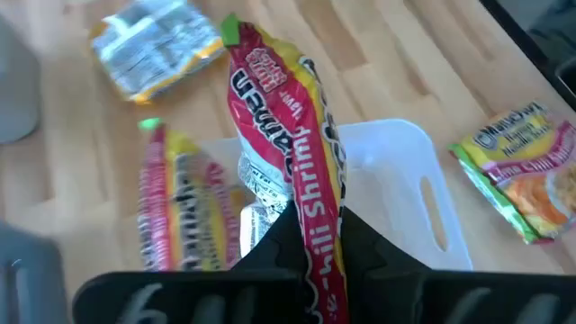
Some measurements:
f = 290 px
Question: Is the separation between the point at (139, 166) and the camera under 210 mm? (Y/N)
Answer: N

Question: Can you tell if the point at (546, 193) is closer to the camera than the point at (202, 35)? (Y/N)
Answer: Y

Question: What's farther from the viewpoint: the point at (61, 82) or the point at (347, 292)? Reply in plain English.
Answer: Between the point at (61, 82) and the point at (347, 292), the more distant from the lens is the point at (61, 82).

